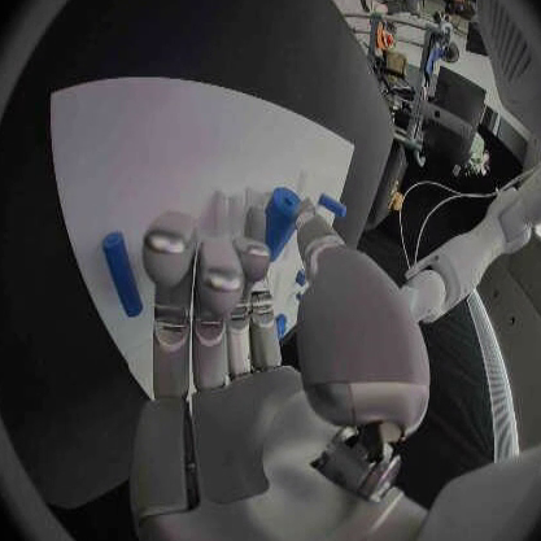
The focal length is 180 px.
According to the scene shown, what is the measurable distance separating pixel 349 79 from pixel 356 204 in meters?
0.293

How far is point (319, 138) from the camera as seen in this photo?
7.41 inches

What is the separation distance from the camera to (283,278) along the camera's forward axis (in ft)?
0.919

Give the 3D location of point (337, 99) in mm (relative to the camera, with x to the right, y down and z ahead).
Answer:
(90, -187, 182)

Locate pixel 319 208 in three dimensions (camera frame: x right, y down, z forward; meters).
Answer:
(0.076, -0.077, 0.255)

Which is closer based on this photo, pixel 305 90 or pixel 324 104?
pixel 305 90

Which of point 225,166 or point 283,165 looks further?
point 283,165

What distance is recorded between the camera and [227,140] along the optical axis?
0.383 ft

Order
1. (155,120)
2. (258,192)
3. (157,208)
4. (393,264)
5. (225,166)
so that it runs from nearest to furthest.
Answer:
(155,120)
(157,208)
(225,166)
(258,192)
(393,264)

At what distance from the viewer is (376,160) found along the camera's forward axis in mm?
412

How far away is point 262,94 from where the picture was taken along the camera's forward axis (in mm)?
117

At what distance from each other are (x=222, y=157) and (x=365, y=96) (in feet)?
0.951

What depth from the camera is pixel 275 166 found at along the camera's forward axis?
16.3 centimetres

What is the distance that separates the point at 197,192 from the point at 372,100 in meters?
0.365

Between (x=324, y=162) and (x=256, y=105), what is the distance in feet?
0.454

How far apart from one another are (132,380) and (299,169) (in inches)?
10.39

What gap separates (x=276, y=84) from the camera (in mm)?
120

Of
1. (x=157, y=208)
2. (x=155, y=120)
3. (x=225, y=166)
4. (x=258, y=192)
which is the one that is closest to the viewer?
(x=155, y=120)

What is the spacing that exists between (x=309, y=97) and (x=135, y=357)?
0.913ft

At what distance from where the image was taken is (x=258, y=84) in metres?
0.110

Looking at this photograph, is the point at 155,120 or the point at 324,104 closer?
the point at 155,120

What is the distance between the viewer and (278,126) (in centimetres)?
14.1

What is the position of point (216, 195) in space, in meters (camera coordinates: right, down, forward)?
(-0.045, -0.049, 0.133)
